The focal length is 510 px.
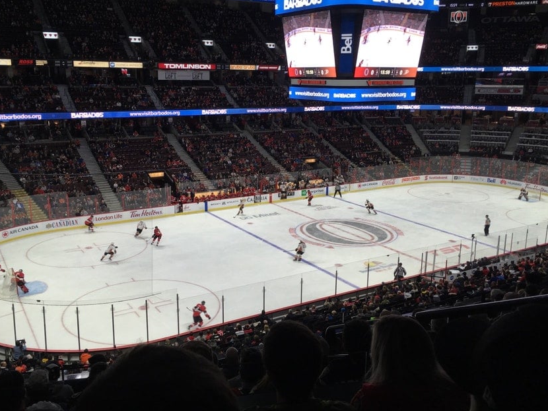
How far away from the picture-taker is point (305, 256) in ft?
82.6

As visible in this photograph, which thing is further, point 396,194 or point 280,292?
point 396,194

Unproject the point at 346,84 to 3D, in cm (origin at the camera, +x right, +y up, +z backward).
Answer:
(397, 657, -2787)

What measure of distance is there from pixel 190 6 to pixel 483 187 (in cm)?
3406

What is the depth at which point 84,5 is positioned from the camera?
45.8 meters

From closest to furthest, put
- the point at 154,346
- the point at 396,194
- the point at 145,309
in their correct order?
the point at 154,346
the point at 145,309
the point at 396,194

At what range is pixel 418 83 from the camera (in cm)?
6027

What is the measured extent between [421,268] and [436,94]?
39.9 m

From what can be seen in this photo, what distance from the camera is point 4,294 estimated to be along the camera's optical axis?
17661mm

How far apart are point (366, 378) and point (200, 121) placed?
4553 cm

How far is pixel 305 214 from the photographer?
34.5 metres

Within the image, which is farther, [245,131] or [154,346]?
[245,131]

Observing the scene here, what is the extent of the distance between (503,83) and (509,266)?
142ft

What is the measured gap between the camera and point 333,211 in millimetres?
35495

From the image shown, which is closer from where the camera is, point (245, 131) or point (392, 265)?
point (392, 265)

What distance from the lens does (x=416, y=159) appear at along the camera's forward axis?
1858 inches

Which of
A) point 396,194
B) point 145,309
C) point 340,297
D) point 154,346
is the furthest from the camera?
point 396,194

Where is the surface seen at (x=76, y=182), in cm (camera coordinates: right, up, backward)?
(-1254, 147, -3243)

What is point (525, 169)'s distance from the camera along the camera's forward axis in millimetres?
42837

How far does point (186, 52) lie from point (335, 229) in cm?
2574

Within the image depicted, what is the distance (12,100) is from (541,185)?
136ft

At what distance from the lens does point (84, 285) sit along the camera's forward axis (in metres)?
20.7

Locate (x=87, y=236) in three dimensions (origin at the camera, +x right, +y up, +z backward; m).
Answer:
(-10.21, -1.70, -27.97)
